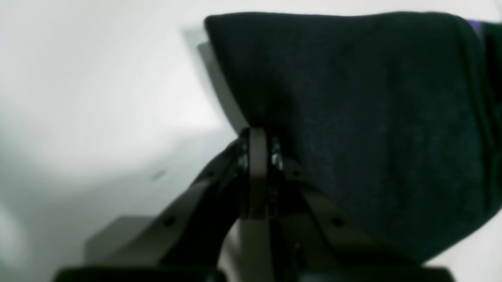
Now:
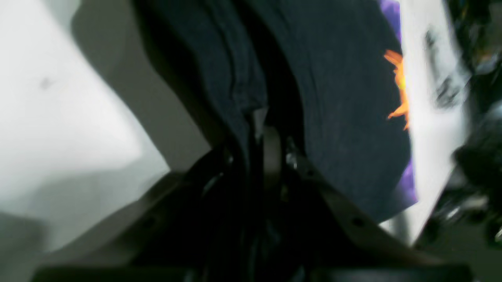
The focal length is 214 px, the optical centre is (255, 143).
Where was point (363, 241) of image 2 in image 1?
on the gripper
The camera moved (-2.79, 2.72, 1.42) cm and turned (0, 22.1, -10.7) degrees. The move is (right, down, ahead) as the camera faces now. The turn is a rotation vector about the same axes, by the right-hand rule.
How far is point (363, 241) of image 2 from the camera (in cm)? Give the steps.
Match in image 1: it moves with the camera, so can't triangulate
Estimated depth ≈ 5.4 cm
